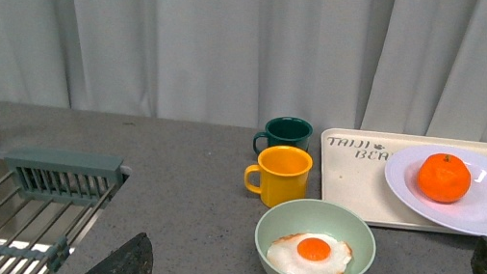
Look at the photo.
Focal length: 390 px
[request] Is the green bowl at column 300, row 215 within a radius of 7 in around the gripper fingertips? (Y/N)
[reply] N
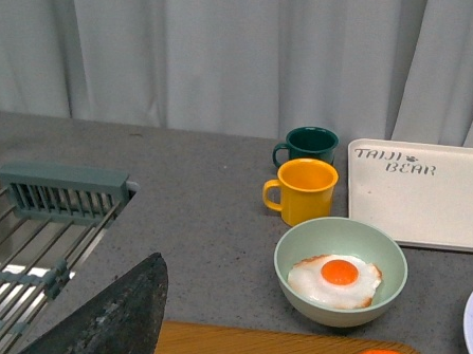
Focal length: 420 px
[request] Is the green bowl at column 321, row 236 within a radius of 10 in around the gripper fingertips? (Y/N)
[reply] N
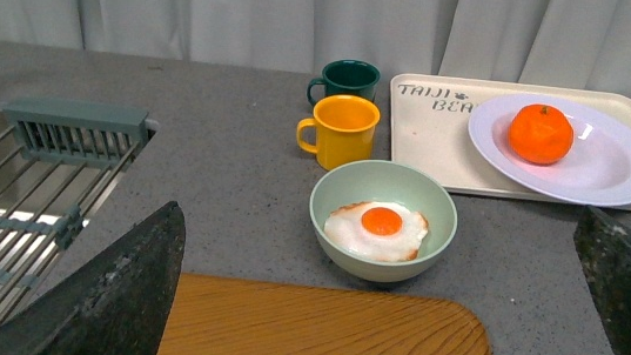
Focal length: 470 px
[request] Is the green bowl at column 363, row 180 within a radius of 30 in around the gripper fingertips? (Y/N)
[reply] Y
